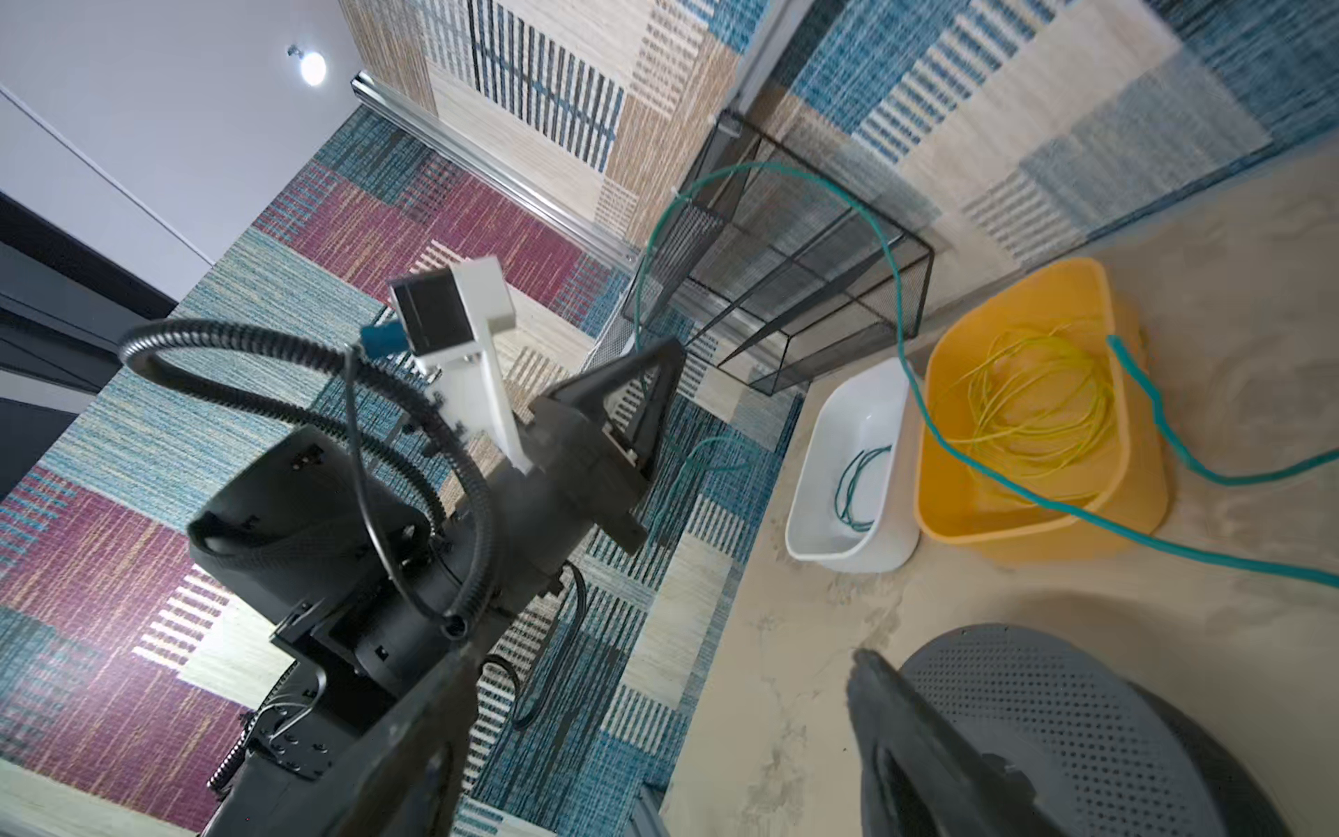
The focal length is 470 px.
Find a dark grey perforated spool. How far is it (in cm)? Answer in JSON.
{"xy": [1029, 699], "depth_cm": 27.8}
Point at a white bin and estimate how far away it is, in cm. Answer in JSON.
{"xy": [867, 416], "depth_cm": 65.9}
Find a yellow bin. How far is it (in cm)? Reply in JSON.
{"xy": [969, 513], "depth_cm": 44.3}
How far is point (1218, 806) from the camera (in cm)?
20.0
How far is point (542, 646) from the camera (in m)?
0.75
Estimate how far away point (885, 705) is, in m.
0.08
